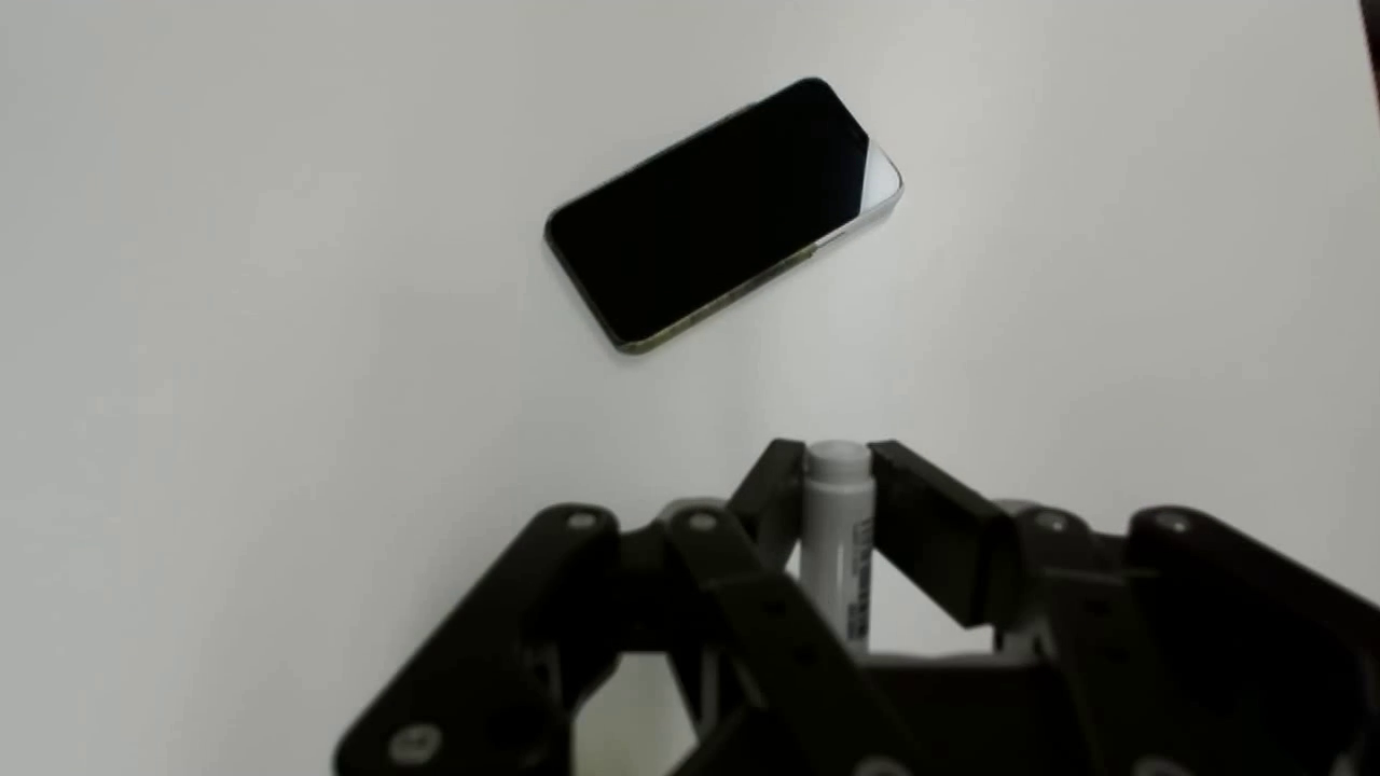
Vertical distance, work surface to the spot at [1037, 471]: 0.000 metres
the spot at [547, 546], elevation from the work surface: 0.198 metres
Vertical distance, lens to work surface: 0.316 metres
